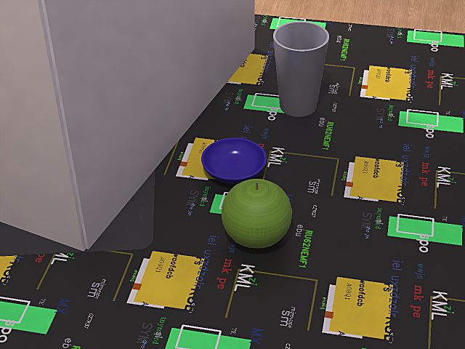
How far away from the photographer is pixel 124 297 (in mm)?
955

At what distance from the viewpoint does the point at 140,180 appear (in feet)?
3.573

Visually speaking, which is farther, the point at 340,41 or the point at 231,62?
the point at 340,41

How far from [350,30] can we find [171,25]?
1.350ft

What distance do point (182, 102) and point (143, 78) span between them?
0.422ft

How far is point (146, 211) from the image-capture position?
1.059 m

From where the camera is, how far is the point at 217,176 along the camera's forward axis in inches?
42.21

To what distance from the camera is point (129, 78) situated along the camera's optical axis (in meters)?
0.989

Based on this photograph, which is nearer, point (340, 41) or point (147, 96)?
point (147, 96)

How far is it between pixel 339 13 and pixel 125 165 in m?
1.923

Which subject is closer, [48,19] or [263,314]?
[48,19]

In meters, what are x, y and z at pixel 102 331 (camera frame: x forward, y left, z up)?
(0.921, 0.139, -0.166)

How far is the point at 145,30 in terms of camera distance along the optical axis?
0.992 meters

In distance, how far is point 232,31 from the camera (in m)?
1.232

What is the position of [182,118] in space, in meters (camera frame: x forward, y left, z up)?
(1.153, 0.067, 0.074)

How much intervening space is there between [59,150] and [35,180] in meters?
0.070

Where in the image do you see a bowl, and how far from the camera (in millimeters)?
(233, 160), 1124 millimeters

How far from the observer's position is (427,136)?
1.162 metres
